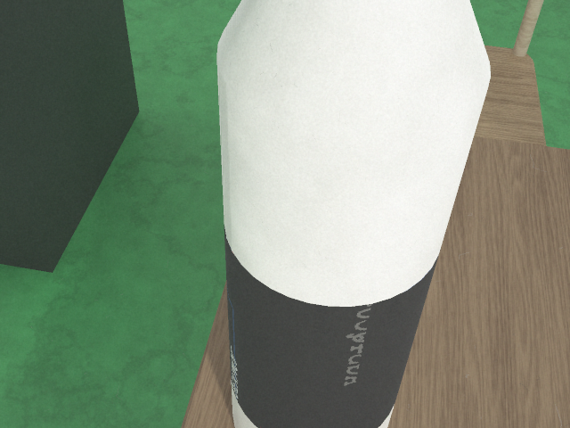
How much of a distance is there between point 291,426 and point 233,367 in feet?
0.13

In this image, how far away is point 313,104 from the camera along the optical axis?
0.629ft

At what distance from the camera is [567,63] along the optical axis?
7.327ft

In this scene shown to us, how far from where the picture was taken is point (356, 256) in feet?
0.75

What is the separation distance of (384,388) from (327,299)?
0.08 metres

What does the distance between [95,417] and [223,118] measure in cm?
122.9

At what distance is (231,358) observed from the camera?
334 millimetres

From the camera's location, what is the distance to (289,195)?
21.5 cm

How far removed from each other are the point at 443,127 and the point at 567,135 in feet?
6.39

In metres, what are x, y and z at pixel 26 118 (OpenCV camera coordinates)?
(-0.501, -0.186, 1.336)

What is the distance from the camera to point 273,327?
0.883ft

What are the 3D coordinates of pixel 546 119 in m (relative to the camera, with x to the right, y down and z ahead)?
(0.767, -0.276, 2.023)

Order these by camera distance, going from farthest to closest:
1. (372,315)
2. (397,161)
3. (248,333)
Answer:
(248,333)
(372,315)
(397,161)

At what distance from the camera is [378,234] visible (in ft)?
0.73

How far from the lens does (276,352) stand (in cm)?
28.0

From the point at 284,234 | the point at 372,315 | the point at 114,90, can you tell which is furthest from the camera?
the point at 114,90

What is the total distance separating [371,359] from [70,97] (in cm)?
137.5

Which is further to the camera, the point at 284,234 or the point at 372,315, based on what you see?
the point at 372,315

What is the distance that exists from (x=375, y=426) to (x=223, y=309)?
5.37 inches

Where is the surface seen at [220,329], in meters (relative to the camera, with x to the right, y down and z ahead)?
(-0.040, 0.071, 0.425)

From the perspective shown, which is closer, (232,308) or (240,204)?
(240,204)

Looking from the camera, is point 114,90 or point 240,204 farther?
point 114,90

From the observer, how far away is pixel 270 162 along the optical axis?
0.689 ft
